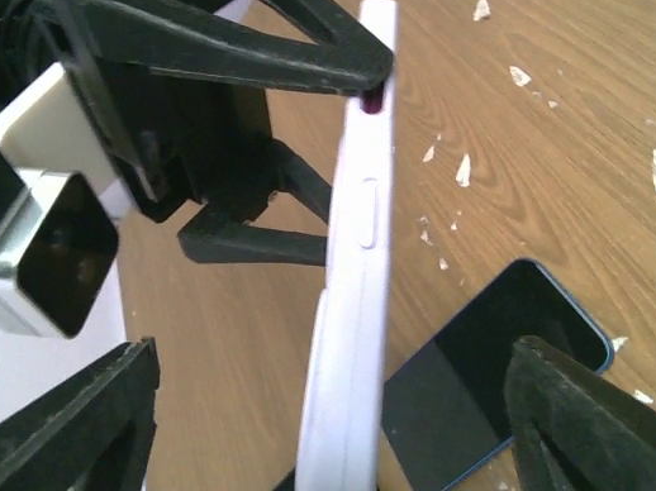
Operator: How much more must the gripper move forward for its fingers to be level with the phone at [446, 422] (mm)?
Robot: 133 millimetres along the approach axis.
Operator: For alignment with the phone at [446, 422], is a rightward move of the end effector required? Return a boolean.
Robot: true
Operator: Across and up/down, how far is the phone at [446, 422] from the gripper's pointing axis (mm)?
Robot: It's 69 millimetres to the right and 175 millimetres down in the gripper's frame.
